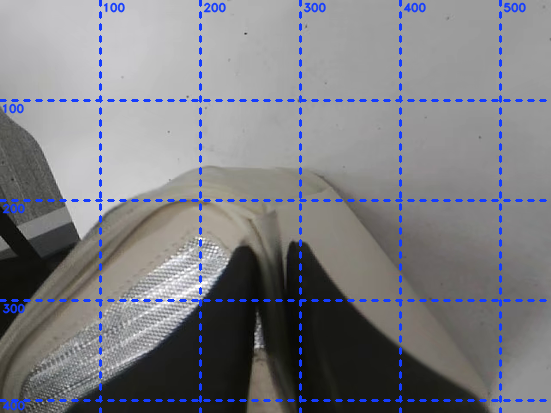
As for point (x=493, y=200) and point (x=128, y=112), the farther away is point (x=128, y=112).
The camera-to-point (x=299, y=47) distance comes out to 243 mm.
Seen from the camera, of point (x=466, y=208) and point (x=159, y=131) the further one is point (x=159, y=131).
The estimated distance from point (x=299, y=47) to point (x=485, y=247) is 146 mm.
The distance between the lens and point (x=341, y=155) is 236 mm.
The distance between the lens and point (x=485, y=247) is 211 mm.
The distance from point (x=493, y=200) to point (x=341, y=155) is 79 mm.
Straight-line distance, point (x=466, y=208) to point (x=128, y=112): 225 mm.
